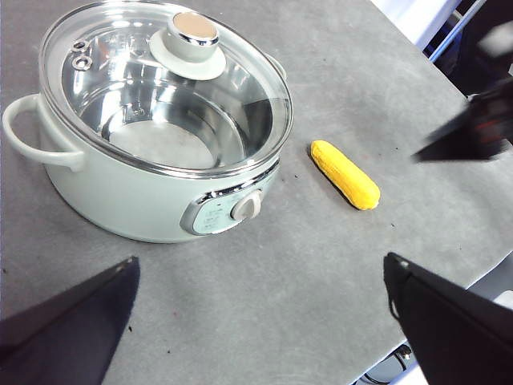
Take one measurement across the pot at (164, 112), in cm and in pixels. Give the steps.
Actual size ≈ 22.0 cm
Edge pixels: (98, 224), (208, 17)
Size in pixels = sqrt((208 - 98)^2 + (224 - 17)^2) = 234 px
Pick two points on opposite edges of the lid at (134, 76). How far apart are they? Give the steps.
Actual size ≈ 23.4 cm
Edge pixels: (44, 38), (284, 139)
Size in pixels = sqrt((284 - 44)^2 + (139 - 38)^2) = 260 px
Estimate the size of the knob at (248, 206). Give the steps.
Actual size ≈ 3.4 cm
Edge pixels: (233, 217), (261, 198)
Size in pixels = sqrt((261 - 233)^2 + (217 - 198)^2) = 34 px
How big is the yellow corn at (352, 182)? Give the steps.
Actual size ≈ 13.6 cm
Edge pixels: (312, 142), (375, 205)
Size in pixels = sqrt((375 - 312)^2 + (205 - 142)^2) = 89 px
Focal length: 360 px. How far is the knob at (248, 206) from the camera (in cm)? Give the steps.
Depth = focal length * actual size / size in pixels = 360 * 3.4 / 34 = 36.0 cm
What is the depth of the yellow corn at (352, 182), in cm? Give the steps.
Depth = focal length * actual size / size in pixels = 360 * 13.6 / 89 = 55.0 cm
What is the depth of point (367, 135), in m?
0.666
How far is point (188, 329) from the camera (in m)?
0.363
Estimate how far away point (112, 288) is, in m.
0.110
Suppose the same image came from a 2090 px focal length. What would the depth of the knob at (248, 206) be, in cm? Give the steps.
Depth = focal length * actual size / size in pixels = 2090 * 3.4 / 34 = 209.0 cm
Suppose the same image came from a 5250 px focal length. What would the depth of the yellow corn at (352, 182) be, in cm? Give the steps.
Depth = focal length * actual size / size in pixels = 5250 * 13.6 / 89 = 802.2 cm
